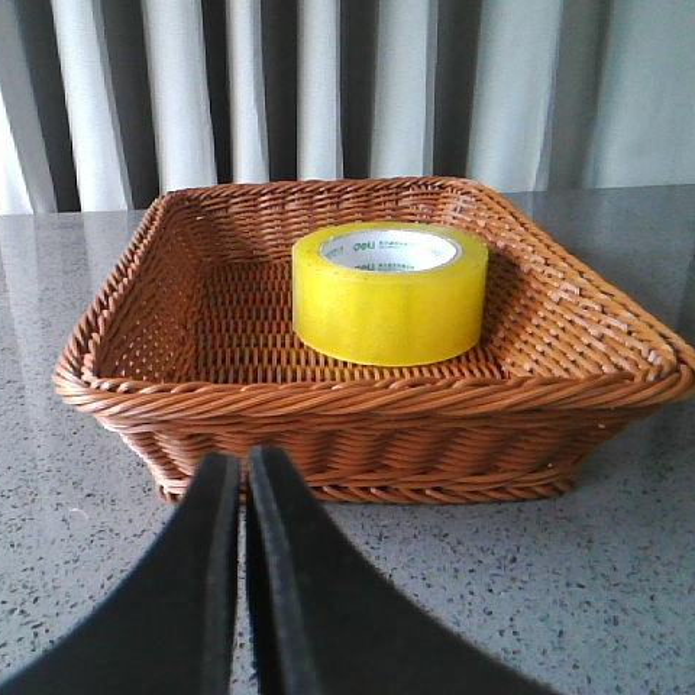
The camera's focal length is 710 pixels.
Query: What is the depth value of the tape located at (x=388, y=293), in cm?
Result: 36.2
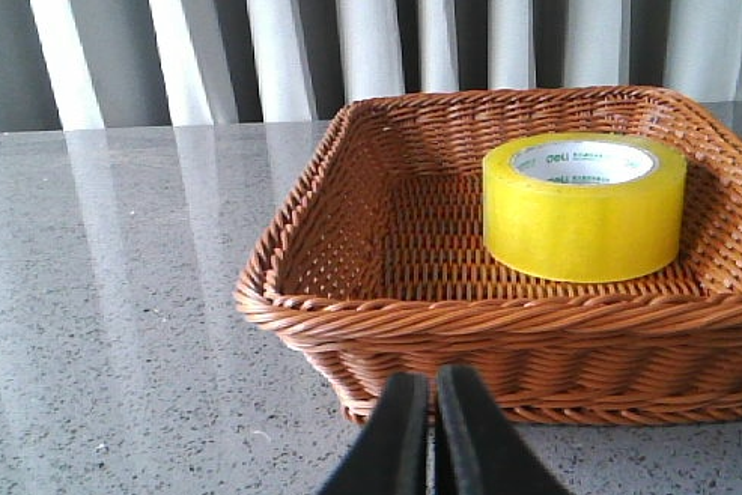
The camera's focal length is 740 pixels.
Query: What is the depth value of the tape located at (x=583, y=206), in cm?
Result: 36.2
